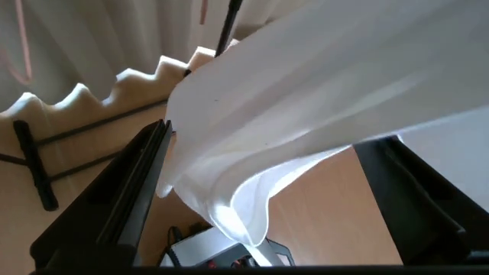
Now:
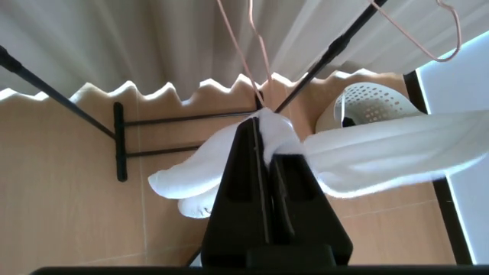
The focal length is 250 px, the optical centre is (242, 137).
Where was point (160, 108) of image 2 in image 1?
[77, 115]
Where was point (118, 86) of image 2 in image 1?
[14, 102]
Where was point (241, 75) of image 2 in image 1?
[162, 56]
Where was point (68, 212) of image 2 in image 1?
out of view
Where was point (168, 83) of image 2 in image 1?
[78, 84]
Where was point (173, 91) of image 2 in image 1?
[87, 92]
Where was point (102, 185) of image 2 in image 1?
[27, 222]
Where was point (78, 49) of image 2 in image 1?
out of view
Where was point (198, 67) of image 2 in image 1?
[105, 56]
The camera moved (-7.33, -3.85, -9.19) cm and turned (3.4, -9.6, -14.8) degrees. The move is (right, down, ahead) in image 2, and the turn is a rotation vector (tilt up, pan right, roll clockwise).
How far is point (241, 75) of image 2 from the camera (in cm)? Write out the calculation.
Same point in image 1: (162, 56)
Lens distortion: small
With the camera's turn undone = (162, 56) rotated by (-3.4, 9.6, 14.8) degrees = (227, 63)
Parallax in x = 227 − 241 = -14 px
Pixels from centre = 227 − 242 = -15 px
Depth = (focal length × move right − pixels from centre × move ahead) ÷ parallax = (250 × (-7.33) − (-15) × (-9.19)) ÷ (-14) = (-1832.5 − 137.85) ÷ (-14) = -1970.35 ÷ (-14) = 140.7 cm
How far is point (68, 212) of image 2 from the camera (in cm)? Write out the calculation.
Same point in image 1: out of view, so can't triangulate
Depth by eye ≈ 114.3 cm
